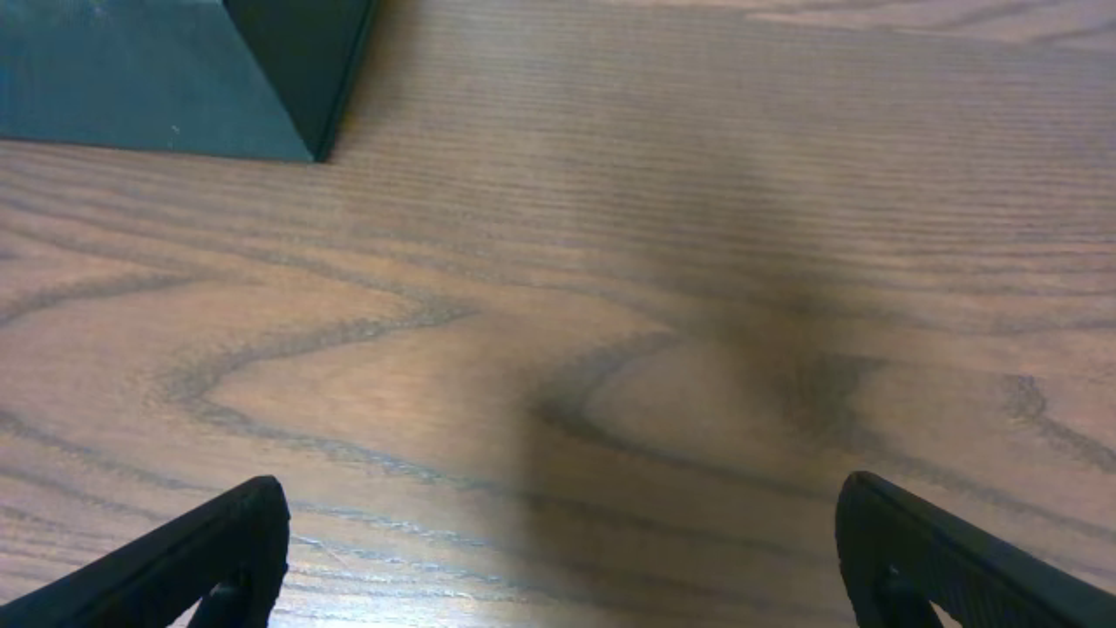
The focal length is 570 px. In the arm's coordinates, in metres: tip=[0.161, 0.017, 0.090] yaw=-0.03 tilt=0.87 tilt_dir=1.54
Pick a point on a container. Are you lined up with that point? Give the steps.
Container: pixel (175, 70)
Spot straight below the gripper: (553, 548)
Error right in the image ~ -0.137 m
Error up in the image ~ 0.154 m
Image right, in the arm's axes = (cos(yaw), sin(yaw)) = (cos(-0.03), sin(-0.03)) = (1.000, -0.030)
Image up, in the arm's axes = (-sin(yaw), cos(yaw)) = (0.030, 1.000)
Move = error right * image right + error up * image up = -0.137 * (1.000, -0.030) + 0.154 * (0.030, 1.000) = (-0.132, 0.158) m
Target = tip + move = (0.161, 0.017) + (-0.132, 0.158) = (0.029, 0.175) m
Distance to move = sqrt((-0.132)**2 + 0.158**2) = 0.206 m
Lined up (within 0.02 m)? 0.206 >= 0.02, so no
